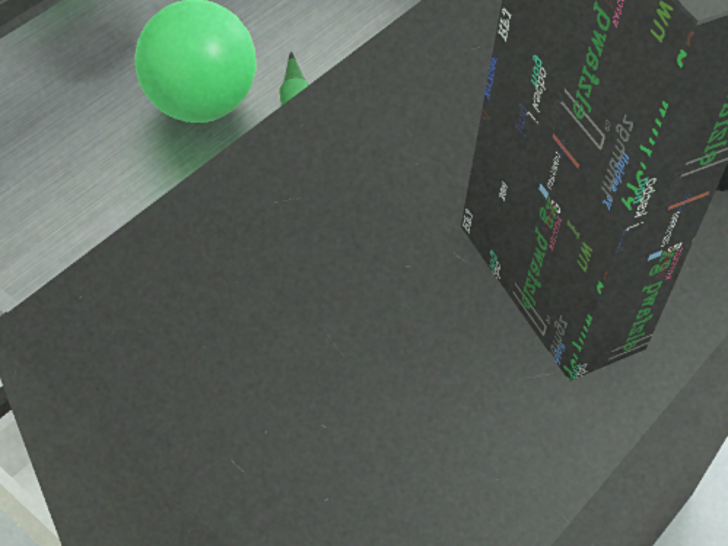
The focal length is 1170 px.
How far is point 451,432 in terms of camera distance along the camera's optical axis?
46.5 cm

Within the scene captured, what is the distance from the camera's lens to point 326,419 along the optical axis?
1.528 ft

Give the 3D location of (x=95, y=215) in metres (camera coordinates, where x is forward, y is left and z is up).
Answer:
(0.642, 0.148, 0.032)

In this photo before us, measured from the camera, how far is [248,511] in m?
0.44

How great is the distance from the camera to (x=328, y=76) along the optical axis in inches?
23.10

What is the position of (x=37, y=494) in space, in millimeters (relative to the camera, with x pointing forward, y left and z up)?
(843, 238, -161)

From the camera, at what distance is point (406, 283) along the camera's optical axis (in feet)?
1.67

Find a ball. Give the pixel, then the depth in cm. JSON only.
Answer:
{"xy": [194, 60], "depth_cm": 63.7}

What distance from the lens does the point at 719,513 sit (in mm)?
985

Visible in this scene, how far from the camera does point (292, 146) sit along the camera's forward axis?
21.90 inches

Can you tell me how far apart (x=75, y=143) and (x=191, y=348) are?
238 millimetres

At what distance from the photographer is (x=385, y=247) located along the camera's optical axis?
52.1 cm
